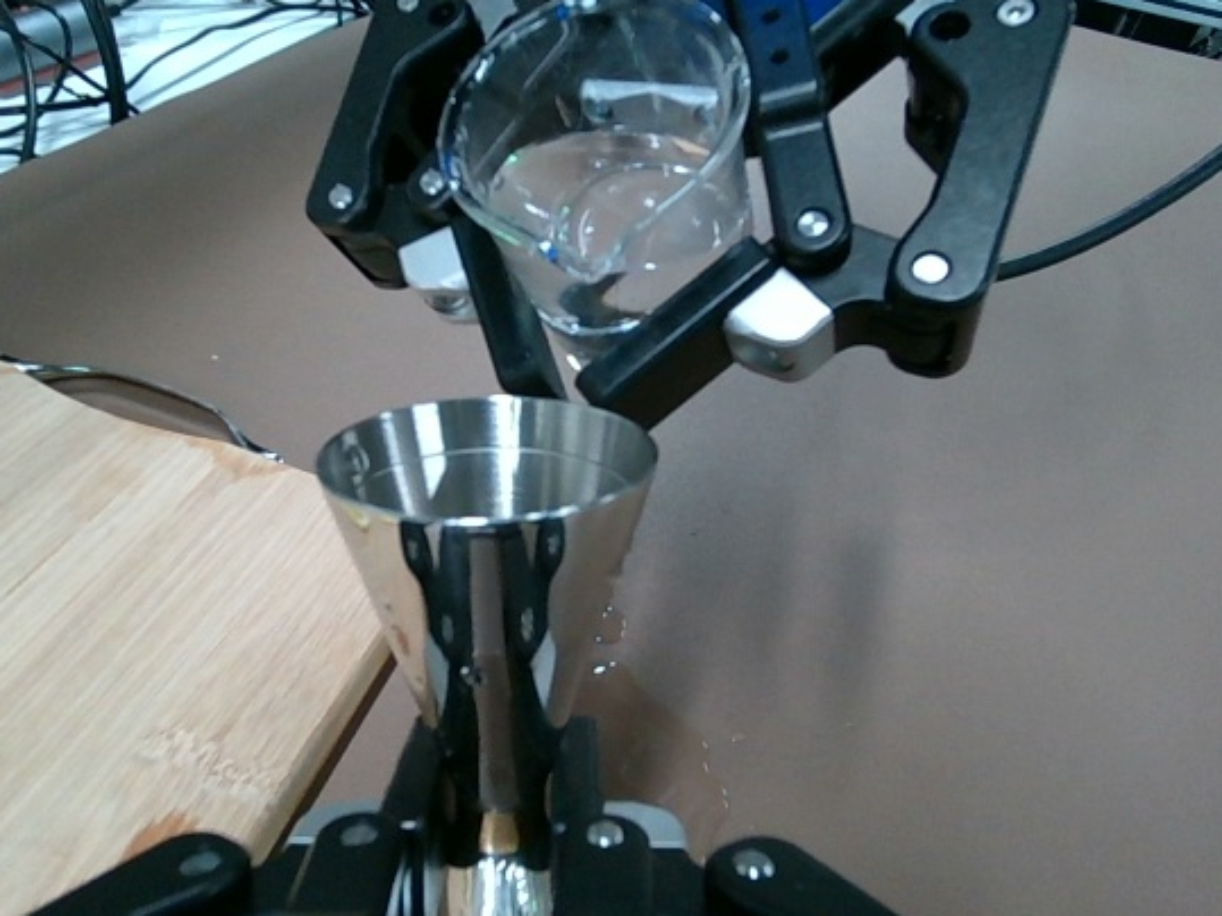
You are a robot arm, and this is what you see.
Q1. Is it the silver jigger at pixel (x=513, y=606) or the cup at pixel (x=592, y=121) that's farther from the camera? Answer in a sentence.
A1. Checking the silver jigger at pixel (x=513, y=606) against the cup at pixel (x=592, y=121), the farther from the camera turns out to be the cup.

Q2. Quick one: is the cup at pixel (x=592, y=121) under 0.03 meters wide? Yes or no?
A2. No.

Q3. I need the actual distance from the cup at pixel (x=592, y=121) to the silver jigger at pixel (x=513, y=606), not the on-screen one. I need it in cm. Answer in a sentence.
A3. The actual distance between the cup at pixel (x=592, y=121) and the silver jigger at pixel (x=513, y=606) is close to 9.5 centimeters.

